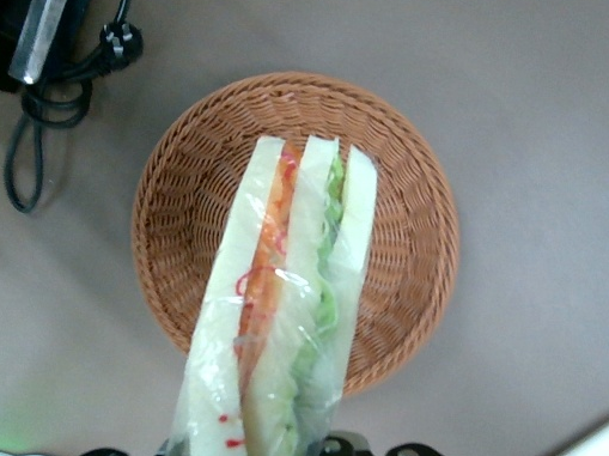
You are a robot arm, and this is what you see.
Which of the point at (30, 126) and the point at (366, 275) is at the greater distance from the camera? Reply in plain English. Checking the point at (30, 126) against the point at (366, 275), the farther from the camera turns out to be the point at (30, 126).
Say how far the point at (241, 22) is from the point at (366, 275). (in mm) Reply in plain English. The distance of the point at (241, 22) from the point at (366, 275) is about 265 mm.
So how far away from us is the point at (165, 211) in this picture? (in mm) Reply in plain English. The point at (165, 211) has a depth from the camera of 446 mm.
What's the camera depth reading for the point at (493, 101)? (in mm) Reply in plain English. The point at (493, 101) sits 409 mm from the camera.
